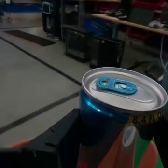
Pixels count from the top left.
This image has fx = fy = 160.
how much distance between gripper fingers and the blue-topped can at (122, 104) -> I estimate 3.0 centimeters.
